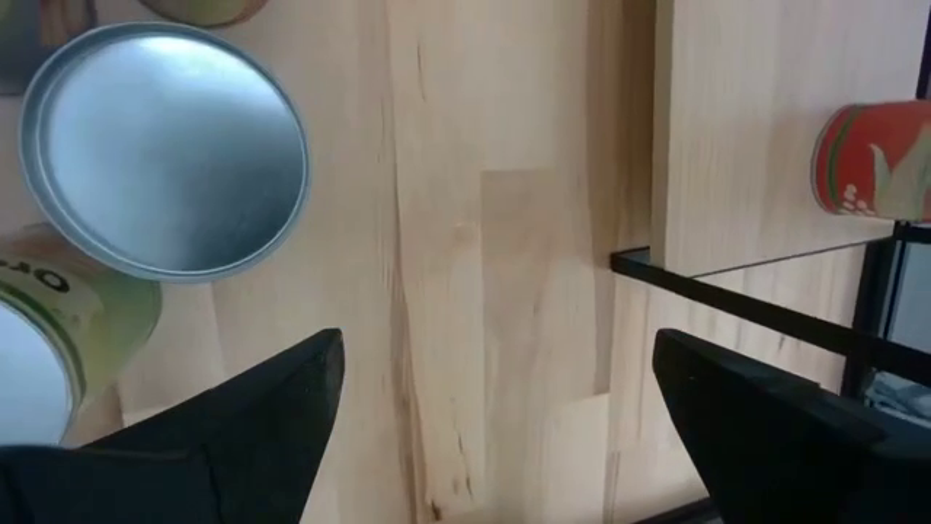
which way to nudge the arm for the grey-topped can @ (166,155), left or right Left, no doubt.
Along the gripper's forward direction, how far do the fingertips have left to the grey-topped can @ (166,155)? 0.032 metres from the fingertips.
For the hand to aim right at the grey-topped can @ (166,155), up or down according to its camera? In the picture, up.
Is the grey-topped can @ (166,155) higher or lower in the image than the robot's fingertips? In the image, the grey-topped can @ (166,155) appears higher than the robot's fingertips.
